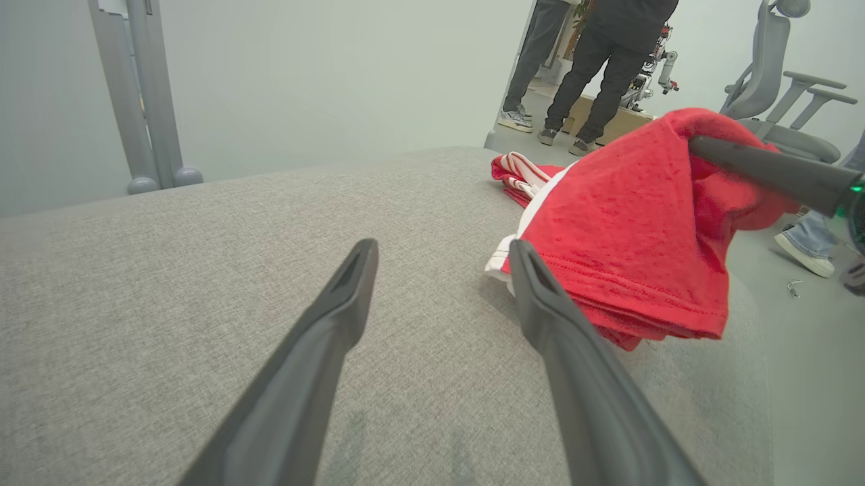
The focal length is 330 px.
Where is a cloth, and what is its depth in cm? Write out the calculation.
Location: (638, 217)
Edges: (606, 146), (727, 287)
Apparent size = √((727 - 606)² + (287 - 146)²) = 186 px
Actual size ≈ 11.1 cm
Distance = focal length · actual size / apparent size = 330 · 11.1 / 186 = 19.7 cm
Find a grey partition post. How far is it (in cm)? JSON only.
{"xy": [109, 29], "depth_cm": 39.0}
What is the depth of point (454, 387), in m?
0.171
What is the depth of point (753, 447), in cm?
19.8
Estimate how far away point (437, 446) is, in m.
0.146
